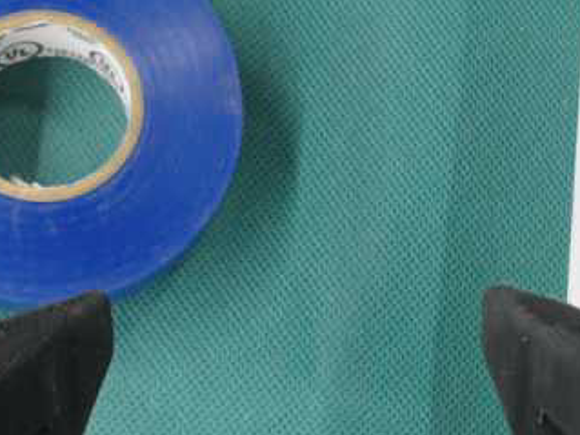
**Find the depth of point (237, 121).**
The z-distance from the camera to point (237, 121) is 8.8 inches.

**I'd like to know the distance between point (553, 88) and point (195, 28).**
Measured in 3D, the distance from point (553, 88) to point (195, 28) is 3.2 inches.

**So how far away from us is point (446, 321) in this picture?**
Point (446, 321) is at a depth of 9.5 inches.

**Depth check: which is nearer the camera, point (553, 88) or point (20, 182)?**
Comparing point (553, 88) with point (20, 182), the nearer to the camera is point (20, 182).

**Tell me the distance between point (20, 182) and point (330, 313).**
Point (20, 182) and point (330, 313) are 2.6 inches apart.

